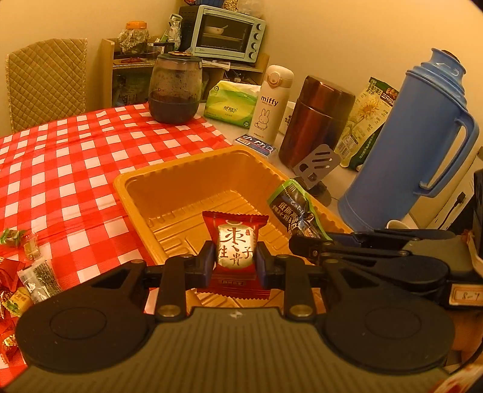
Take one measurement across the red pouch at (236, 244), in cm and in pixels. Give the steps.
Real size: about 6.0 cm
Edges: (233, 297), (238, 214)
Size in pixels = sqrt((238 - 233)^2 + (297 - 214)^2) = 83 px
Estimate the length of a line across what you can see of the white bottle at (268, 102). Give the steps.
Real size: about 6.3 cm
Edges: (257, 99), (285, 108)
Size in pixels = sqrt((285 - 257)^2 + (108 - 99)^2) = 29 px
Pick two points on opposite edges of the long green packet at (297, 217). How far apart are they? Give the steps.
Real size: about 3.4 cm
Edges: (285, 227), (313, 206)
Size in pixels = sqrt((313 - 285)^2 + (227 - 206)^2) = 35 px
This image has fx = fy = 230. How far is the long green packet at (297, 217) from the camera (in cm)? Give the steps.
Distance from the camera = focal length * real size / size in pixels = 230 * 3.4 / 35 = 22.3 cm
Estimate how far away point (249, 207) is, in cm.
34.4
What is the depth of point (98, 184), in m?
0.304
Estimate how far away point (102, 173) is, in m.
0.326
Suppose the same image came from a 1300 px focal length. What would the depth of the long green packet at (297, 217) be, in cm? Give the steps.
Distance from the camera = focal length * real size / size in pixels = 1300 * 3.4 / 35 = 126.3 cm
